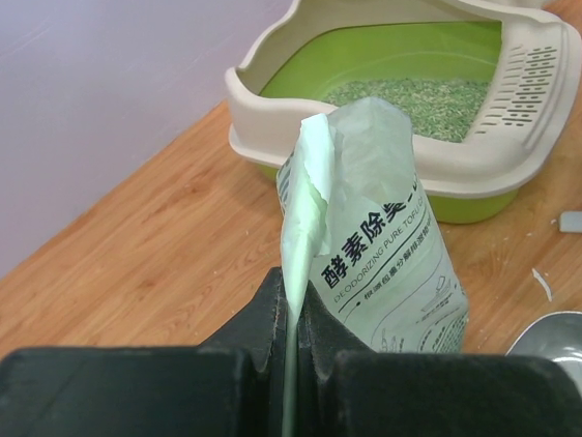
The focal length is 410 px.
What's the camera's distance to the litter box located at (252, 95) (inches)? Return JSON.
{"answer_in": 16.9}

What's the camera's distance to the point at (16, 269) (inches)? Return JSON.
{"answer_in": 25.0}

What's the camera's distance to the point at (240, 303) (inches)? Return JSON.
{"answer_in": 17.7}

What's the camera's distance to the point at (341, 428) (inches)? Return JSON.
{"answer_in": 1.3}

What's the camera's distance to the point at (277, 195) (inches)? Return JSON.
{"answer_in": 21.4}

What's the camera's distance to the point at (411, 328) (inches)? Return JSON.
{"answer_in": 7.5}

